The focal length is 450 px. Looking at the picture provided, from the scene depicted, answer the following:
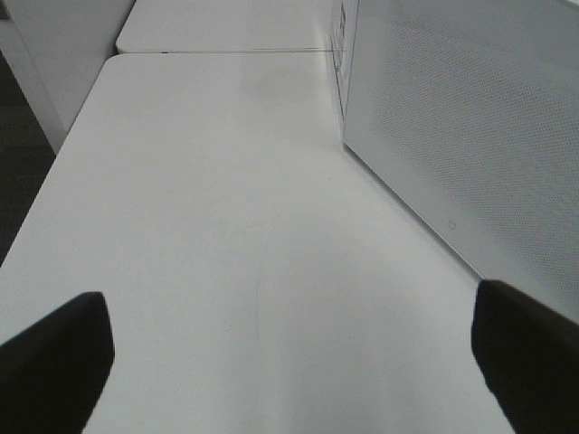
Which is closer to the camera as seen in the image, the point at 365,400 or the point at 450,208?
the point at 365,400

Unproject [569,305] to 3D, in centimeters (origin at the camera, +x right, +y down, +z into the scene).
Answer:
(20.7, 8.0, 33.2)

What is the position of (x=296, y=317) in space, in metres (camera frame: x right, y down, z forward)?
(0.007, 0.105, 0.390)

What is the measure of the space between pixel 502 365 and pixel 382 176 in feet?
1.30

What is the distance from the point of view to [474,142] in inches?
14.03

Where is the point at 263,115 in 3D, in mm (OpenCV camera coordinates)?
(-32, -108, 586)

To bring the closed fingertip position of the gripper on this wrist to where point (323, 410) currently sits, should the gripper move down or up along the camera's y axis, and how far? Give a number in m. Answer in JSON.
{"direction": "down", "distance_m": 0.129}

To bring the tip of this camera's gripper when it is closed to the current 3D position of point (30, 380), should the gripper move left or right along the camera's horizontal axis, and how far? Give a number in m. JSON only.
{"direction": "left", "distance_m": 0.049}

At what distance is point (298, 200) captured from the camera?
48.5cm

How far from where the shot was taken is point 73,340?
0.10m

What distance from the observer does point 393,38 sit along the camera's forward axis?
39.4 centimetres

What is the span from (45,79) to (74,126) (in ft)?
0.24

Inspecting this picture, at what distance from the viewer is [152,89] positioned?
0.63 m

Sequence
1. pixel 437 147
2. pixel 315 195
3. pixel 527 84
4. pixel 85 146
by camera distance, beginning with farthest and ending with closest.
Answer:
pixel 85 146 > pixel 315 195 > pixel 437 147 > pixel 527 84

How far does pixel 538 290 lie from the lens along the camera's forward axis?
35.4 cm

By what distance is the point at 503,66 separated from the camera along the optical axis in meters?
0.31

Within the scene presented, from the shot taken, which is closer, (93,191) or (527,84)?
(527,84)

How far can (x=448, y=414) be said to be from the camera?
1.104 feet

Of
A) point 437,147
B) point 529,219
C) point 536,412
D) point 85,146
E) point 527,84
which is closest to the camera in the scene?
point 536,412

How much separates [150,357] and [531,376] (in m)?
0.33

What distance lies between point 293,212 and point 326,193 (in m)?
0.04

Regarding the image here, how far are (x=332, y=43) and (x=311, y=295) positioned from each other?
0.42m

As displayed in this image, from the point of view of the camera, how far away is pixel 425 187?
0.43 meters

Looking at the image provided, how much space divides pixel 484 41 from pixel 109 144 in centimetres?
43.0

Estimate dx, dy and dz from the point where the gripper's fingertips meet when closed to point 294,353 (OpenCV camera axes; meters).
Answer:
(0.005, 0.097, 0.248)

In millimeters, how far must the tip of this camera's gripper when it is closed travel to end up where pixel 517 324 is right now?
55

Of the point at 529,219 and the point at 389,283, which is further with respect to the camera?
the point at 389,283
